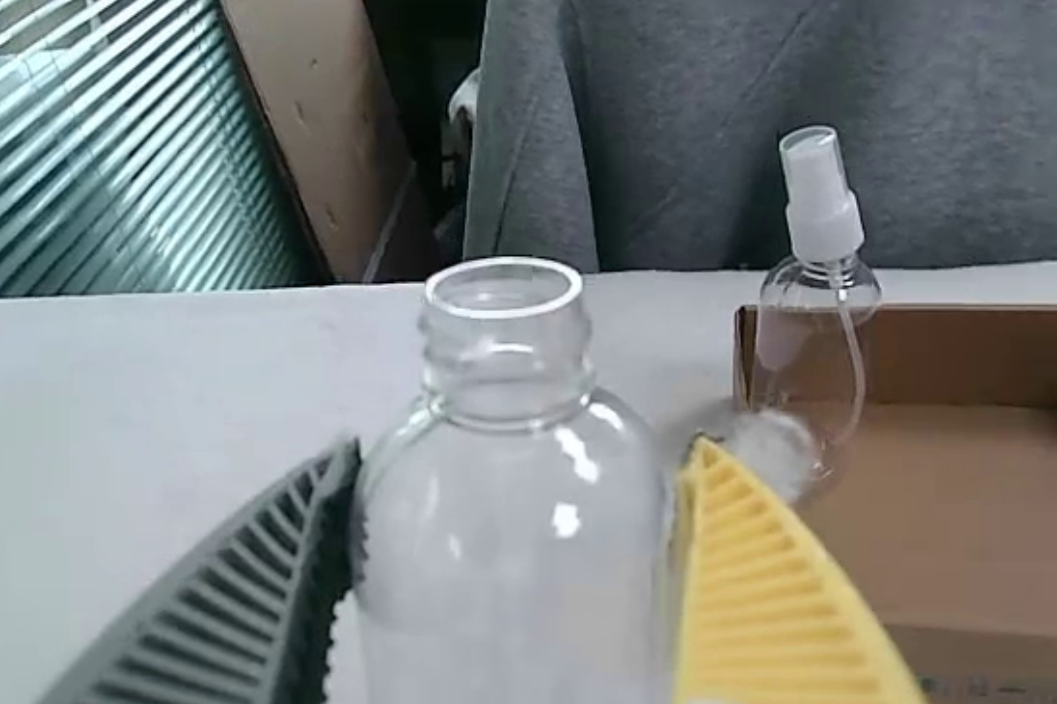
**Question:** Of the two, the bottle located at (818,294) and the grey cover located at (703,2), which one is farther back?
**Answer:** grey cover

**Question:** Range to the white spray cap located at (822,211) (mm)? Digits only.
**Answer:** 294

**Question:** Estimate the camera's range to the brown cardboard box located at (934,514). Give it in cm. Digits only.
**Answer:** 33.5

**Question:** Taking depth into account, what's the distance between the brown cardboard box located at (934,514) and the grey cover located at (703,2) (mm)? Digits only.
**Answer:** 283

